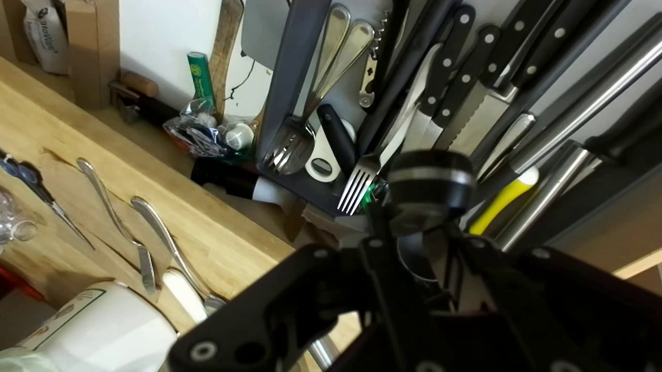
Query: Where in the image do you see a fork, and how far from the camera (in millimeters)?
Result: (364,170), 438 mm
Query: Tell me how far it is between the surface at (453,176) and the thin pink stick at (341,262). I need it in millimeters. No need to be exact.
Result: Not found
